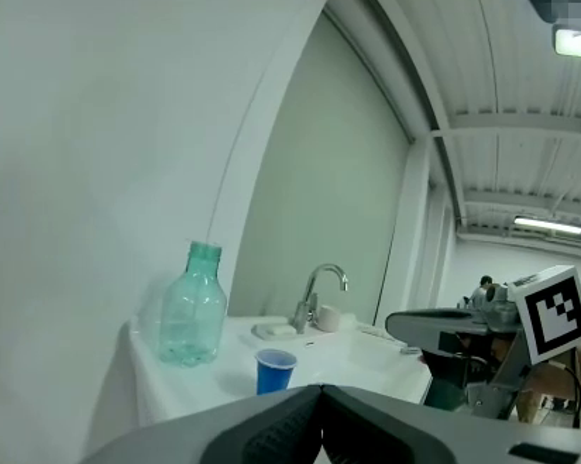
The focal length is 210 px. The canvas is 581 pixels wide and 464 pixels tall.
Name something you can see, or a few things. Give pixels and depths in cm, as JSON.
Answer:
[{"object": "bottle", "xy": [193, 306], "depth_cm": 37.9}, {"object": "cup", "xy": [275, 371], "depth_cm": 28.0}, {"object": "faucet", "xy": [302, 313], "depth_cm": 69.0}]

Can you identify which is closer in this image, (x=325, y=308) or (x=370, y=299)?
(x=325, y=308)

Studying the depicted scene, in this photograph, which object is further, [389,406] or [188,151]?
[188,151]

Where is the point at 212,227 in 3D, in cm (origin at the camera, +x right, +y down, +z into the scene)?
(-20.0, -1.5, 54.7)

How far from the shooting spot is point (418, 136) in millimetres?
1991

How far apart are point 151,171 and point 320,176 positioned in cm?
78.7

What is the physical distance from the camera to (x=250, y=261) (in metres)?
0.793

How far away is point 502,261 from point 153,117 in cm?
500.8

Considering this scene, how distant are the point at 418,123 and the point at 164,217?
227.7 cm

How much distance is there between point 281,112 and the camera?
884mm

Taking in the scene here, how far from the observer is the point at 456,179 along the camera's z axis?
8.335ft

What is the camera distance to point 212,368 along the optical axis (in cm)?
35.9

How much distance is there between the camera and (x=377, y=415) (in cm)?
5.6

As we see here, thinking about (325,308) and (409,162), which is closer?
(325,308)

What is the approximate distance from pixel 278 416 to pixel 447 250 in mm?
3956

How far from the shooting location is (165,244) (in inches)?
18.52

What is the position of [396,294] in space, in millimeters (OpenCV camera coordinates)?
(958, 534, 1704)

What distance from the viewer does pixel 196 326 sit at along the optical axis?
14.82 inches
